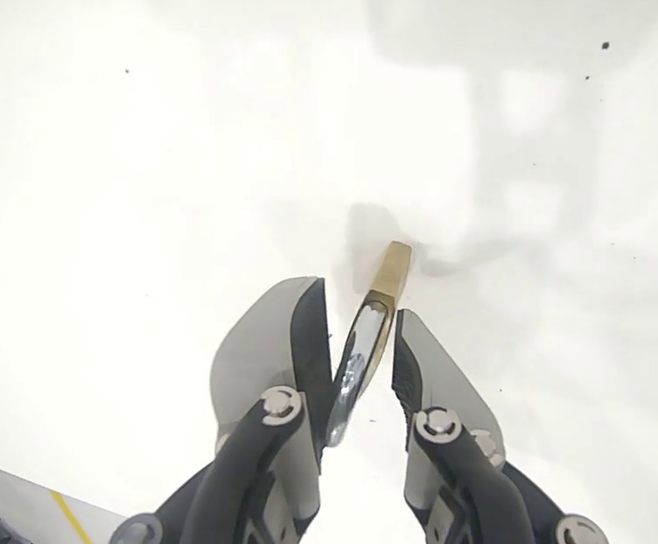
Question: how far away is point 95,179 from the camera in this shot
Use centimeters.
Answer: 17.1 centimeters

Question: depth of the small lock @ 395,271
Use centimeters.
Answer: 13.2 centimeters

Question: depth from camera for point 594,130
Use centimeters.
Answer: 10.9 centimeters

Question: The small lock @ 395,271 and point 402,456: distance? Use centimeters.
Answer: 11.2 centimeters

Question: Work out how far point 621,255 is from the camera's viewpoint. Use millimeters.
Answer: 121 millimeters

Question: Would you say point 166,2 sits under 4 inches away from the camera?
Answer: nope

